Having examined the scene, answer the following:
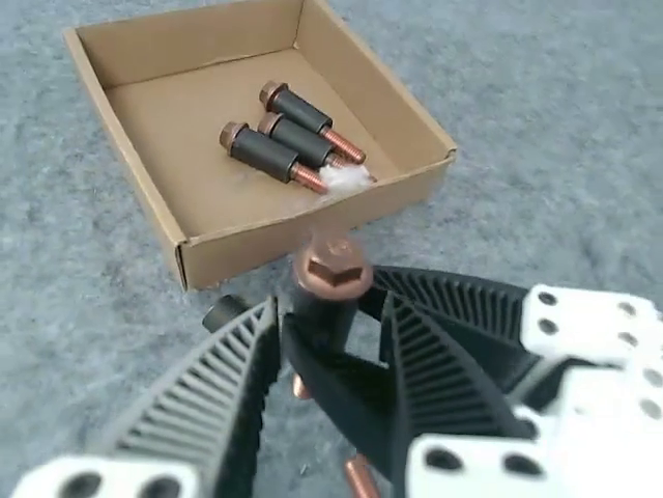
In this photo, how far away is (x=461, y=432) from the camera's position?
8.1 centimetres

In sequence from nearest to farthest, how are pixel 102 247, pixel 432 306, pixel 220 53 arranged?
pixel 432 306 < pixel 102 247 < pixel 220 53

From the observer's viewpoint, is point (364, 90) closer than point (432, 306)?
No

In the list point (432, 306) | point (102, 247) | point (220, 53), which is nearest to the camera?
point (432, 306)

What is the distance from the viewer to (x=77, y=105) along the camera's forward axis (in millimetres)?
245

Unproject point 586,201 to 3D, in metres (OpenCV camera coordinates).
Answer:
(0.157, -0.031, 0.287)

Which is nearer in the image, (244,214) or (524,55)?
(244,214)

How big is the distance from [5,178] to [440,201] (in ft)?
0.726

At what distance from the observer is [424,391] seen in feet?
0.294

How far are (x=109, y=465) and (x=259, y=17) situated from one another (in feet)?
0.927

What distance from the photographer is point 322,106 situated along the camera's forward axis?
0.294 m

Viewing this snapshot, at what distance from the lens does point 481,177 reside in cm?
28.5

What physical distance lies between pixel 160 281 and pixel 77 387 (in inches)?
2.01

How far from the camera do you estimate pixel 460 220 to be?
0.864ft

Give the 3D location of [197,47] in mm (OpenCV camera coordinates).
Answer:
(-80, -122, 280)

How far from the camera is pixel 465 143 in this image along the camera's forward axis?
0.300m

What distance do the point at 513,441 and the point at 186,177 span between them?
0.215m

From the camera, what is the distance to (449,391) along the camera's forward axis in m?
0.089

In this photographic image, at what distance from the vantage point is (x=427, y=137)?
25.7cm

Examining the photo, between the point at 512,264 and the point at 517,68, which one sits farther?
the point at 517,68

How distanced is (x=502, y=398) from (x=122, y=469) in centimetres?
6.7

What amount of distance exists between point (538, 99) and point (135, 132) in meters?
0.271

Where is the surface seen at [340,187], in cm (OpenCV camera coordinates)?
(0.5, -3.5, 24.9)
